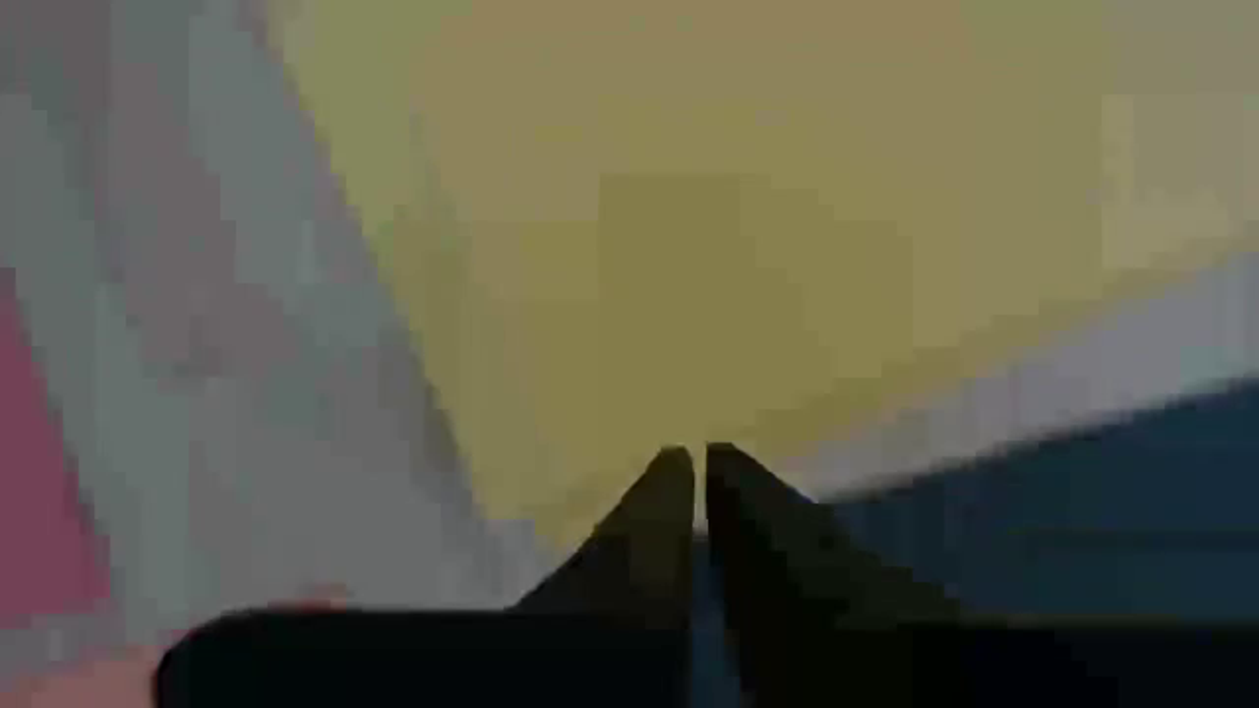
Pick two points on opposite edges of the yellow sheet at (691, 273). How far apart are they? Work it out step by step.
Actual size: about 17.3 cm
Edge pixels: (382, 273), (1179, 273)
Apparent size = 1179 - 382 = 797 px
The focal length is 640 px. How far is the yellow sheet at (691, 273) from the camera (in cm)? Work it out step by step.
Distance from the camera = focal length * actual size / apparent size = 640 * 17.3 / 797 = 13.9 cm
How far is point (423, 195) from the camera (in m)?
0.13
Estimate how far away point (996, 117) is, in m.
0.13
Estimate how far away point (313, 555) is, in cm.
14.6
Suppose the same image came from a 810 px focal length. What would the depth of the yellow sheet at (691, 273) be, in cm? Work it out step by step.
Distance from the camera = focal length * actual size / apparent size = 810 * 17.3 / 797 = 17.6 cm
